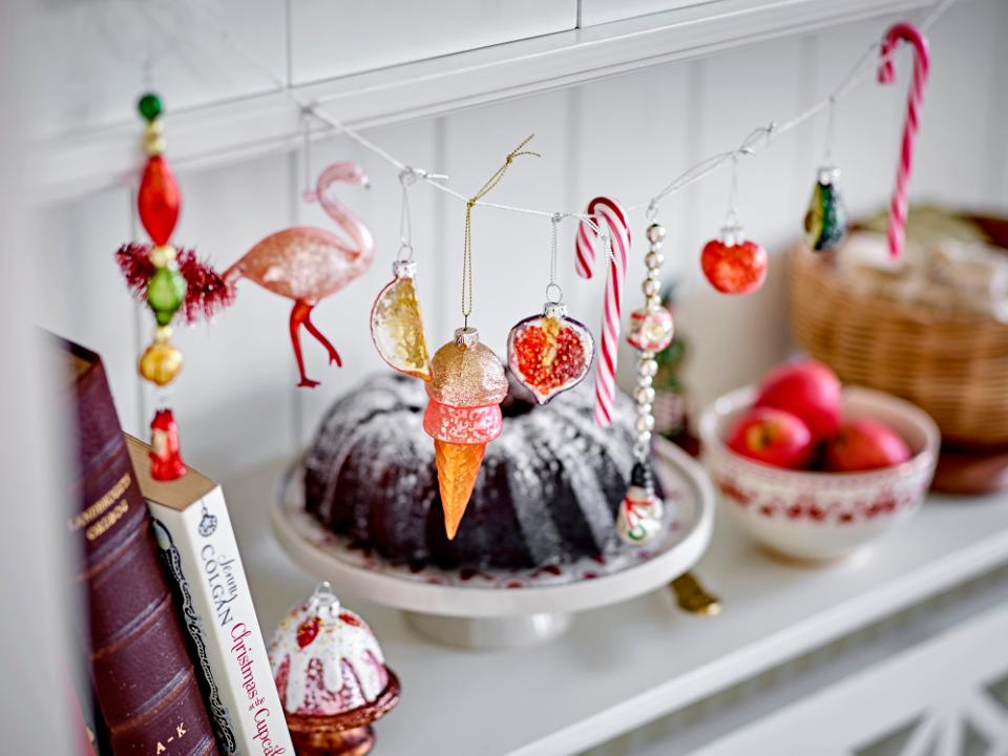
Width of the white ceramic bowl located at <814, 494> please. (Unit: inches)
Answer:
6.3in
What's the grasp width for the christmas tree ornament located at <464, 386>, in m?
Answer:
0.045m
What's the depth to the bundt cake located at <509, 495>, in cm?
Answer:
131.1cm
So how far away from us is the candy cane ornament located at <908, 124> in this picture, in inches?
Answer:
53.2in
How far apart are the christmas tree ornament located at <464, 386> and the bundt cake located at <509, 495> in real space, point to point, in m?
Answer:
0.203m
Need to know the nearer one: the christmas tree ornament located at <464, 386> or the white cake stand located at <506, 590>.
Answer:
The christmas tree ornament
